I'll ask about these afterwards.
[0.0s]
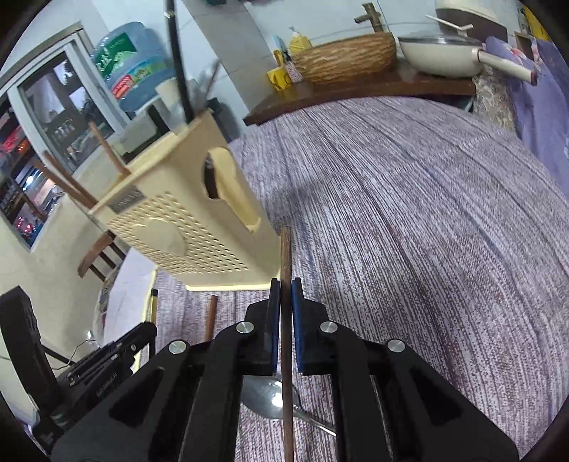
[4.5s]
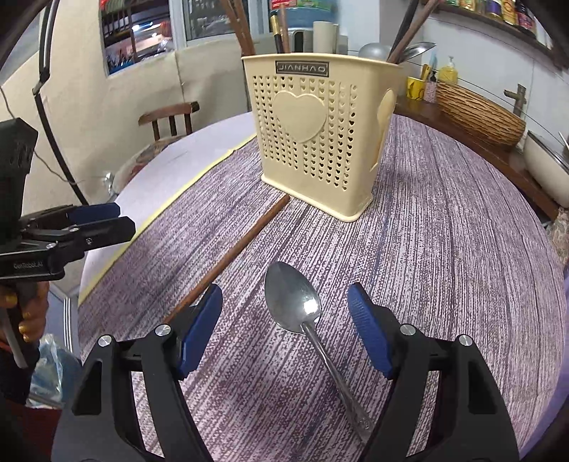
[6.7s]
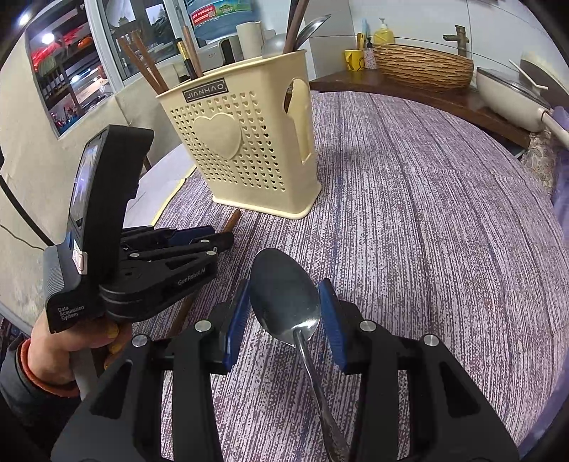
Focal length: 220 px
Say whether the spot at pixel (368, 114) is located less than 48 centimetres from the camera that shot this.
Yes
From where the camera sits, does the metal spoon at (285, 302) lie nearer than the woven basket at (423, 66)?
Yes
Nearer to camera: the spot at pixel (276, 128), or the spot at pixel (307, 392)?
The spot at pixel (307, 392)
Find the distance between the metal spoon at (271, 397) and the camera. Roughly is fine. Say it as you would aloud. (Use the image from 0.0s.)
Thirteen centimetres
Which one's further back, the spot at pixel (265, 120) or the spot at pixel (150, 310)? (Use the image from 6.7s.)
The spot at pixel (265, 120)
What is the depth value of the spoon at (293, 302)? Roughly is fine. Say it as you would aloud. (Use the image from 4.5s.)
Fifteen centimetres
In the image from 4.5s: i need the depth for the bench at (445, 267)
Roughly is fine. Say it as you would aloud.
Seventeen centimetres
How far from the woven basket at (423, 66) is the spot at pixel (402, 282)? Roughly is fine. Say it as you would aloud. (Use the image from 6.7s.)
Sixty-four centimetres
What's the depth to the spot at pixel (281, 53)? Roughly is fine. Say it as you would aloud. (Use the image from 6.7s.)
Fifteen centimetres
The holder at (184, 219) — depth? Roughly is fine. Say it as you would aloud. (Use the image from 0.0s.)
Thirteen centimetres
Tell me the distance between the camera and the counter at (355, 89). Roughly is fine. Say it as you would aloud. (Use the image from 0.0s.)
Fifty centimetres
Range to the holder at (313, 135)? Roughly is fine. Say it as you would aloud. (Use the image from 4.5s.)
Eighteen centimetres
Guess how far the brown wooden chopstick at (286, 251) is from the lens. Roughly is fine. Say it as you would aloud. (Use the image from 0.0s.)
Fourteen centimetres
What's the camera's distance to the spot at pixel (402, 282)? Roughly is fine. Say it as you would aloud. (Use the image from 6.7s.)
Fifteen centimetres
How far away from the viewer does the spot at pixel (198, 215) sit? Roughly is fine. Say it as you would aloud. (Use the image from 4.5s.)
Twenty-three centimetres
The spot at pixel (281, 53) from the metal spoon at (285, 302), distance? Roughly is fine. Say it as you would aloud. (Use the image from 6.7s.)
Twenty centimetres
